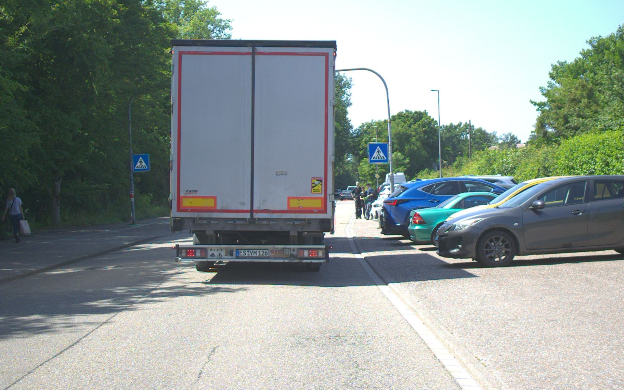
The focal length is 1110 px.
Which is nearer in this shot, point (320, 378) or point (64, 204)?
point (320, 378)

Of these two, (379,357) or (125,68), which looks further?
(125,68)

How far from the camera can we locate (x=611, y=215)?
1889 centimetres

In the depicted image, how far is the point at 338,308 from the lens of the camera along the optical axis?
14356 millimetres

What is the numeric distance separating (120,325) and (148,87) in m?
42.9

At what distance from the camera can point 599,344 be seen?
10239mm

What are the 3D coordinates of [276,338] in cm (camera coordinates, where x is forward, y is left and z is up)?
(1152, 35, -151)

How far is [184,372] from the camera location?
31.1ft

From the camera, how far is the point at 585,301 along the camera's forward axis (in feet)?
45.5

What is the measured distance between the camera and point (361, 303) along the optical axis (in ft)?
50.0

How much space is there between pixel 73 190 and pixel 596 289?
3875 centimetres

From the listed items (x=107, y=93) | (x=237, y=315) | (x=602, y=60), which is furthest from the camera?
(x=602, y=60)

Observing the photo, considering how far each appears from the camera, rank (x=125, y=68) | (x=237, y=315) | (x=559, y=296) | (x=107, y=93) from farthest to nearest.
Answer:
(x=125, y=68) → (x=107, y=93) → (x=559, y=296) → (x=237, y=315)

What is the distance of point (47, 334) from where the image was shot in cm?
1244

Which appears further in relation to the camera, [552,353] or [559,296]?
[559,296]

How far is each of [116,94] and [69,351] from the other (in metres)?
36.2

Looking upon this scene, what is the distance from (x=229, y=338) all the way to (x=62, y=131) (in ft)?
102

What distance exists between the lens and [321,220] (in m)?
16.9

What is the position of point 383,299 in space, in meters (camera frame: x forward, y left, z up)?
(15.76, -1.03, -1.52)

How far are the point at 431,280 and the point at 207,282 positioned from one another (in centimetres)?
378

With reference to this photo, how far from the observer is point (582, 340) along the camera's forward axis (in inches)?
414

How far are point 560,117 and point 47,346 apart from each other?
43.3 meters

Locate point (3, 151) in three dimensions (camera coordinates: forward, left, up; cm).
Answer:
(3144, 865, 111)
